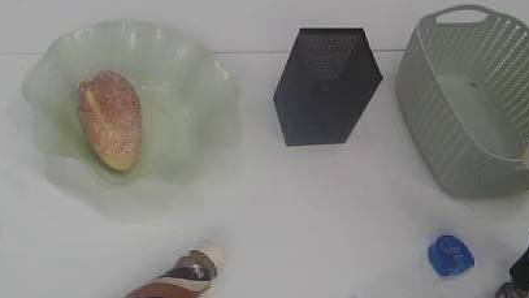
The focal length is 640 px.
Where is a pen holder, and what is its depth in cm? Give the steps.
Pixel: (324, 91)
Endpoints: (328, 29), (328, 143)
Apparent size = 143 − 29 = 114 px
Actual size ≈ 12.4 cm
Depth = focal length × actual size / apparent size = 640 × 12.4 / 114 = 69.6 cm
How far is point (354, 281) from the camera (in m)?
0.63
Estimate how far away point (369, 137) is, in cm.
73.3
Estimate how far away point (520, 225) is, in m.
0.70
